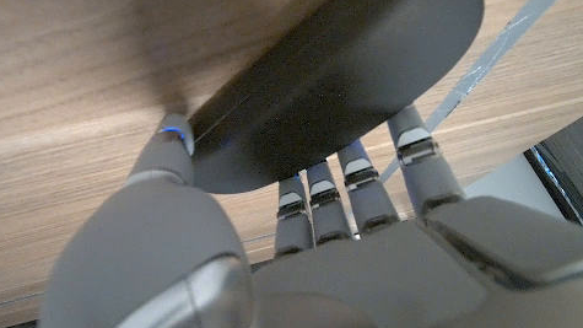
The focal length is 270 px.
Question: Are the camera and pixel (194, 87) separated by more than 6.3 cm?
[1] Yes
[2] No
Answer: 1

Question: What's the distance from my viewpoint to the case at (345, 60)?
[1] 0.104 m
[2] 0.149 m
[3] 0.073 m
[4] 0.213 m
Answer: 1

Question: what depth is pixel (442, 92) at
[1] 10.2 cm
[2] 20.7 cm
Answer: 2

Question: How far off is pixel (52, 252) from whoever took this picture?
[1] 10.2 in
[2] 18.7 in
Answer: 1

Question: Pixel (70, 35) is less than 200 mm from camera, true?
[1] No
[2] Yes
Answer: 2

